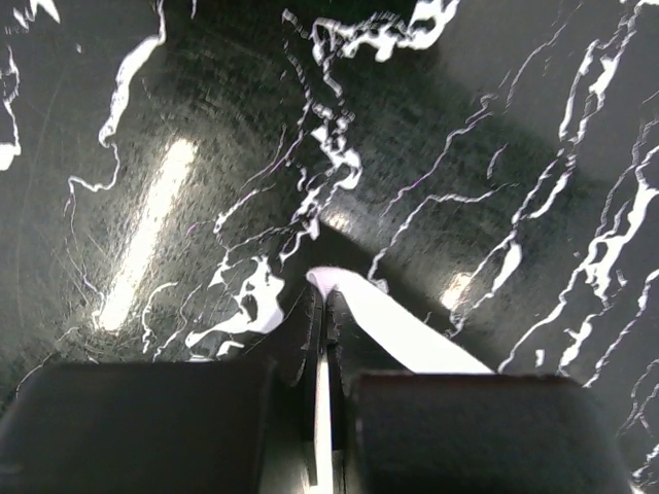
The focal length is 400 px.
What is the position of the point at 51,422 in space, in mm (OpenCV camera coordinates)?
(-27, 17, 38)

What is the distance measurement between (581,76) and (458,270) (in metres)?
0.108

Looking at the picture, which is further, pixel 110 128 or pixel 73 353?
pixel 73 353

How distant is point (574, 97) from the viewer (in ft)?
0.624

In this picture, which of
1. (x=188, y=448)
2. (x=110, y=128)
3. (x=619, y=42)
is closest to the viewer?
(x=188, y=448)

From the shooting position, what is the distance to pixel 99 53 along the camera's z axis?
0.157 m

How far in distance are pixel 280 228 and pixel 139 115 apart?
2.98 inches

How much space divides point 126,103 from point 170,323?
0.100m

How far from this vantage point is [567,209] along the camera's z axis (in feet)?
0.679

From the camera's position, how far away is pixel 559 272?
0.711ft

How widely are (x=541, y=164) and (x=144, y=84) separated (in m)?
0.185

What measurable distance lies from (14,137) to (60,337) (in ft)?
0.296

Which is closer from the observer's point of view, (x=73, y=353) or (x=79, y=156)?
(x=79, y=156)

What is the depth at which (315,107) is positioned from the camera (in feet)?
0.572

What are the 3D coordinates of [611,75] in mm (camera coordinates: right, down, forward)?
(134, -84, 190)

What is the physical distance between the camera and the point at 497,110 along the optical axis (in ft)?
0.613

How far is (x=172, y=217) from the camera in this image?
17.9 centimetres

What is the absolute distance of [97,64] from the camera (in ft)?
0.517

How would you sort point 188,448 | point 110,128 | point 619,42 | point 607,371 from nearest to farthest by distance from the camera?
1. point 188,448
2. point 110,128
3. point 619,42
4. point 607,371

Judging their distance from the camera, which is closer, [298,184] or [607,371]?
[298,184]

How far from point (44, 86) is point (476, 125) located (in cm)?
18.4

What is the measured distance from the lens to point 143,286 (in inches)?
7.30

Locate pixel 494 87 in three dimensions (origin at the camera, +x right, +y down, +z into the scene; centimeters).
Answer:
(7.5, -7.5, 18.4)
